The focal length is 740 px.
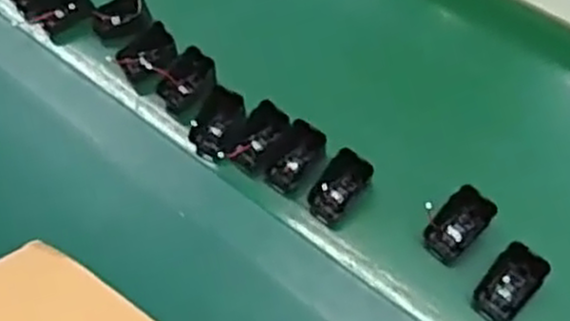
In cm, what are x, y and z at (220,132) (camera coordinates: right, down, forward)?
(-6.9, -3.0, 80.1)

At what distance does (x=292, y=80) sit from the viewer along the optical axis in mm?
866

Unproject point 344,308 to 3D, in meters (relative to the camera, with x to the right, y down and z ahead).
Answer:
(0.056, 0.139, 0.697)

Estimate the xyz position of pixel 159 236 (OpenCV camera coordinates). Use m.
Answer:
(-0.129, 0.078, 0.758)

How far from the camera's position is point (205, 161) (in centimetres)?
79.6

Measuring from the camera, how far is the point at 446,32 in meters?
0.827

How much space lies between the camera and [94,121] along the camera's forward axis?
0.821m

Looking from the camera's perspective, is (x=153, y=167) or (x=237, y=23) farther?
(x=237, y=23)

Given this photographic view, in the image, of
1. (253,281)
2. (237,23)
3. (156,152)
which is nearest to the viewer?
(253,281)

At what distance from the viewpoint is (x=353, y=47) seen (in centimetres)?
85.0

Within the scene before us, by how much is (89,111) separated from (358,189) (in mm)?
313

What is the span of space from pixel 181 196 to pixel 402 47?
0.299 metres

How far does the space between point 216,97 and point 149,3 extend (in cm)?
20.0

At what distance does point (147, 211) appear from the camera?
77.4 centimetres

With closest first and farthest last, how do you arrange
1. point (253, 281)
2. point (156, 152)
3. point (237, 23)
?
point (253, 281), point (156, 152), point (237, 23)

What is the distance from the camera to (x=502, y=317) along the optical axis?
0.684 meters

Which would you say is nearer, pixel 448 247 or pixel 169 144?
pixel 448 247

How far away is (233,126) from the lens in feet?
2.632

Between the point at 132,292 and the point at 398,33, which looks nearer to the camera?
the point at 132,292

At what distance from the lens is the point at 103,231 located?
0.766m

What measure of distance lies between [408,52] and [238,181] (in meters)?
0.244

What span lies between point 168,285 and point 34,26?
389mm

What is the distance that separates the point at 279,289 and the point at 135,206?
181mm
